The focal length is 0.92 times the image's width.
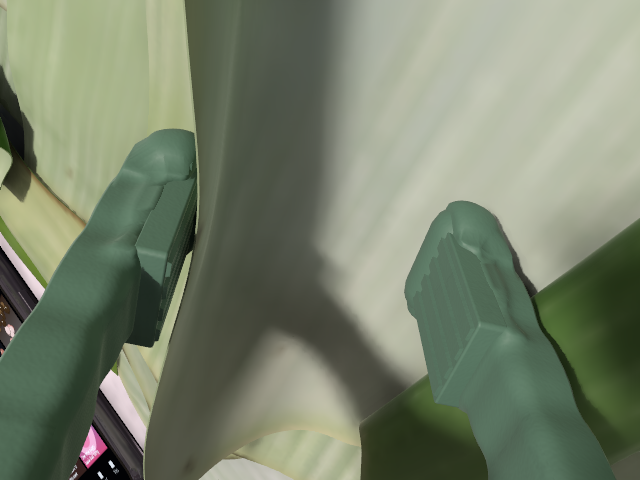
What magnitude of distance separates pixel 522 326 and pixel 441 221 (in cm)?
3.0

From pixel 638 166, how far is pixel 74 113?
179 mm

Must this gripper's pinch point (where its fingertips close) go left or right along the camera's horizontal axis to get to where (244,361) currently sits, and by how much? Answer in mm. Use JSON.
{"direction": "left", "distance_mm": 20}

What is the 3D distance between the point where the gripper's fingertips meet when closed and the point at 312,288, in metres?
0.030

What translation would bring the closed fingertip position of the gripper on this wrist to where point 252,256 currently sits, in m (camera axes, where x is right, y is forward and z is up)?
(-0.016, 0.013, -0.007)

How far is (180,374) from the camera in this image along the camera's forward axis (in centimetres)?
14.6

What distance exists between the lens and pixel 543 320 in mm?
116

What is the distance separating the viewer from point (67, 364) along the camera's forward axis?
0.074 meters

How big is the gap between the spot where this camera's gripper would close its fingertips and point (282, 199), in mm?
13

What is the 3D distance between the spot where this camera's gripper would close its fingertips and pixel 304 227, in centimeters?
1.5

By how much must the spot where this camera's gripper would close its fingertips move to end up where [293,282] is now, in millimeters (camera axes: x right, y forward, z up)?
(-6, 23, -15)

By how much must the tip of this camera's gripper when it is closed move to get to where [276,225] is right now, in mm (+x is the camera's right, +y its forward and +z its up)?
(-10, 12, 0)

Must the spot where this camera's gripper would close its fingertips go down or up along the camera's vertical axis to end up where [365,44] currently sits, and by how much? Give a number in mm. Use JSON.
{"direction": "up", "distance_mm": 39}

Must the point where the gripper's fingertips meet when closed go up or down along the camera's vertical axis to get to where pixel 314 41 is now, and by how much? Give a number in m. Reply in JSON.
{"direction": "up", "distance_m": 0.039}

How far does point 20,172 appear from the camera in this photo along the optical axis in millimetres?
243

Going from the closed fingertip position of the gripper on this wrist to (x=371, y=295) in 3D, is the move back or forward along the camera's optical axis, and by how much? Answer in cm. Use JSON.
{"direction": "forward", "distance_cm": 2.4}

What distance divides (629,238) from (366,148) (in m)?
0.060

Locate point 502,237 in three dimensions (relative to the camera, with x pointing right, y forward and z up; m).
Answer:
(0.040, 0.129, 0.001)

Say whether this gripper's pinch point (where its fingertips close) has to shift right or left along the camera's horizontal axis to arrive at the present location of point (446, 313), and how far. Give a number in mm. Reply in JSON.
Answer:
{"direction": "right", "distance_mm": 26}

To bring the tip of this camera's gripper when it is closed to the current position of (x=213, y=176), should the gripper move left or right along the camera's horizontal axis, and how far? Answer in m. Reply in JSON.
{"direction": "left", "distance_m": 0.018}
